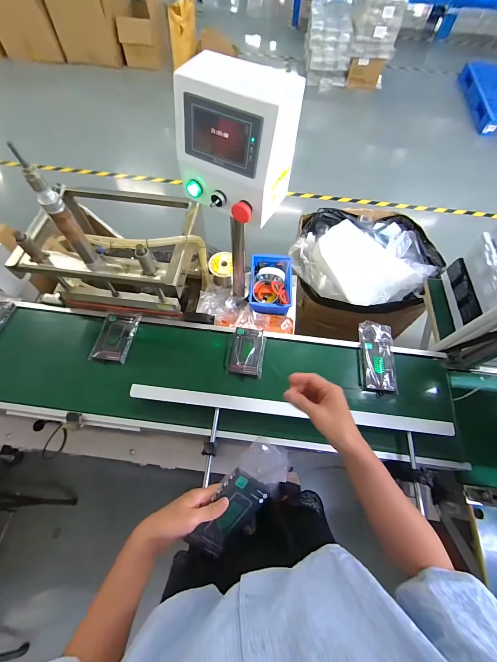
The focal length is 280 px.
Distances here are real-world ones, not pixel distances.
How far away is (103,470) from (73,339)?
2.722 ft

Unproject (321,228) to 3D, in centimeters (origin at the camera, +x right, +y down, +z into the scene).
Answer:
(34.5, -48.0, 133.5)

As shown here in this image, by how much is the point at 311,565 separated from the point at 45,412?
656 millimetres

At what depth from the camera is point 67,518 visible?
3.922 ft

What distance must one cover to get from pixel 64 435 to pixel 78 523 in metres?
0.751

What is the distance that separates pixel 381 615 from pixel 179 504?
0.279 m

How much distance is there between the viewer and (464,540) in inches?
28.93

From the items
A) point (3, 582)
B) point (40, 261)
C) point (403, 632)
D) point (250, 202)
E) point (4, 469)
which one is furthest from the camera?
point (4, 469)

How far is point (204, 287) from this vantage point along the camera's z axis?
91.3 centimetres

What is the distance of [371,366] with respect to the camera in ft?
2.450

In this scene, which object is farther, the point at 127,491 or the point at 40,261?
the point at 127,491

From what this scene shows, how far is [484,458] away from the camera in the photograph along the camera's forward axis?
86.0 cm

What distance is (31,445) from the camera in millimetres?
742

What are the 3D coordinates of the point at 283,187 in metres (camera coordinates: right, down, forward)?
(0.067, -0.277, 0.548)

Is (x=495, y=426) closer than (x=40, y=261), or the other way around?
(x=40, y=261)

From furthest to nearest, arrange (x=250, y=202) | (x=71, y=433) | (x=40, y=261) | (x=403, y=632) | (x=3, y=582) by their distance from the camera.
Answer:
(x=3, y=582) → (x=71, y=433) → (x=40, y=261) → (x=250, y=202) → (x=403, y=632)

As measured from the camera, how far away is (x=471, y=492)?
687 mm

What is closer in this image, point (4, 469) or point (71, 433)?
point (71, 433)

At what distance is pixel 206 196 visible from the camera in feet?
1.818

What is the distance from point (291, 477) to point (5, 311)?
124.2 centimetres

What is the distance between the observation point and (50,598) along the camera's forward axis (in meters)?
1.081

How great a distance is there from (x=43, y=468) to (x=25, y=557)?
12.31 inches

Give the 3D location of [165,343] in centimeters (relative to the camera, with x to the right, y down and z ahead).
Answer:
(-23.0, 3.4, 78.5)
